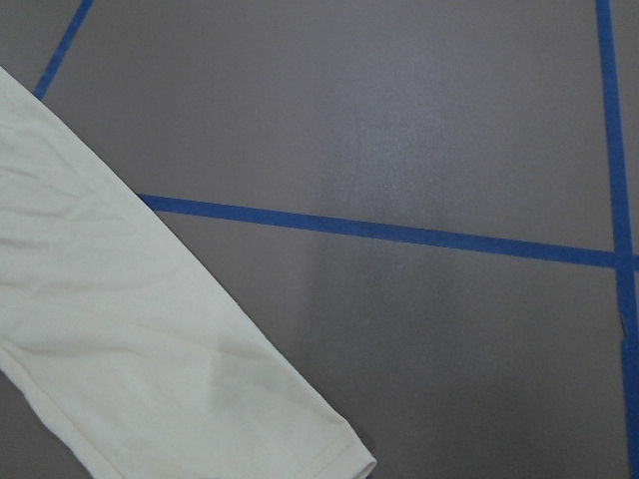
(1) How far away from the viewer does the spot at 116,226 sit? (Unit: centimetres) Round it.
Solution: 29 centimetres.
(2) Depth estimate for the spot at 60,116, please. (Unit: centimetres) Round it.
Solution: 33 centimetres.
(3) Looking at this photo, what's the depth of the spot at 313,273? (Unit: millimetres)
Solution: 270 millimetres.
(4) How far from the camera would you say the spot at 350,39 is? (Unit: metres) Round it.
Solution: 0.34 metres.
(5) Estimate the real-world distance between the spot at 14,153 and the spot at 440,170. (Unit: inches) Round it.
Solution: 11 inches.
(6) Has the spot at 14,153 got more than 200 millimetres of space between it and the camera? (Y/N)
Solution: Y.
